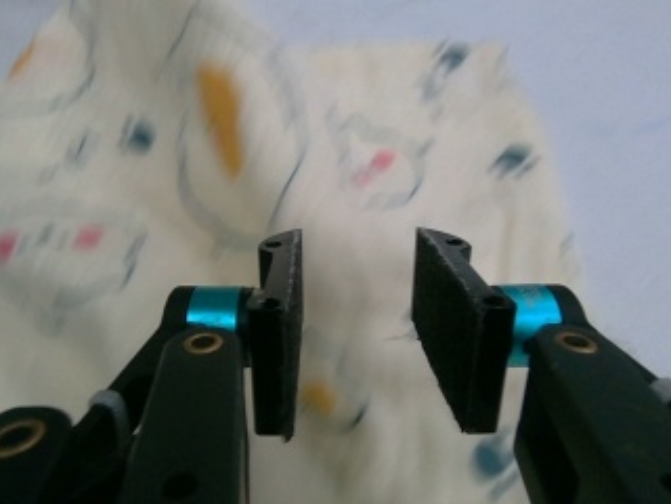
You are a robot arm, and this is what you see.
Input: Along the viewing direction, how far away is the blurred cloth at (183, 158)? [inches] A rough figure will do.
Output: 7 in
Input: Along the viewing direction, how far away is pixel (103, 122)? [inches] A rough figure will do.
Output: 7 in
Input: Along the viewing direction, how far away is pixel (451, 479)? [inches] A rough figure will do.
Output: 5 in
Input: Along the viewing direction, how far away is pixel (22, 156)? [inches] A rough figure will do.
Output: 7 in
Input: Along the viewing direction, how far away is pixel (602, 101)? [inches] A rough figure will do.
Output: 8 in
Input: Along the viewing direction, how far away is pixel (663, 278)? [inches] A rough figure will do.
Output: 7 in
